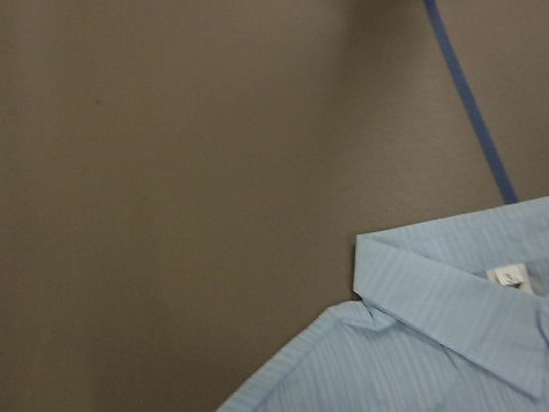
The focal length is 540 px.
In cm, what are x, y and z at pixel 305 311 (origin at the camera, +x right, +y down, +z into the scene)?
(2.0, 6.7, 34.3)

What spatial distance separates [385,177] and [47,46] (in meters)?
0.29

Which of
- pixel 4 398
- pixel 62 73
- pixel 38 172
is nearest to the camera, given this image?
pixel 4 398

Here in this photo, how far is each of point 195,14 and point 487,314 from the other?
12.56 inches

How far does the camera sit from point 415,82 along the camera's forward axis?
0.42m

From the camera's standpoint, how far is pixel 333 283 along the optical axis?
13.84 inches

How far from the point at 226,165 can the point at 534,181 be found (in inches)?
8.59

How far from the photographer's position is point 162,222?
1.201 feet

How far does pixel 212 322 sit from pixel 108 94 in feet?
0.65

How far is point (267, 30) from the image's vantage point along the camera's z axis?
0.44 metres

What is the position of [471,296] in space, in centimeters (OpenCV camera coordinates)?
(12.6, 5.8, 34.7)

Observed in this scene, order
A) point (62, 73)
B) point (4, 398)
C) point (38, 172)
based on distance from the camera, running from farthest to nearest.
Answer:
1. point (62, 73)
2. point (38, 172)
3. point (4, 398)

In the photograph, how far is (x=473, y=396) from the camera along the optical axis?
0.32 metres

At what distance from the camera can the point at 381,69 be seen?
0.42 meters

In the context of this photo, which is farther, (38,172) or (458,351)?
(38,172)

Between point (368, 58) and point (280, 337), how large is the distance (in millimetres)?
230

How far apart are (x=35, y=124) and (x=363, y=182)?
247 mm

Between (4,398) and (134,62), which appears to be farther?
(134,62)

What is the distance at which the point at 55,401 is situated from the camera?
0.32 m

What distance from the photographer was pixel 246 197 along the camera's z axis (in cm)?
37.5

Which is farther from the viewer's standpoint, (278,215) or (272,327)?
(278,215)

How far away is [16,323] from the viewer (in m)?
0.33

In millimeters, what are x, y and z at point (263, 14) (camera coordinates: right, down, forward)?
(-9, -158, 445)
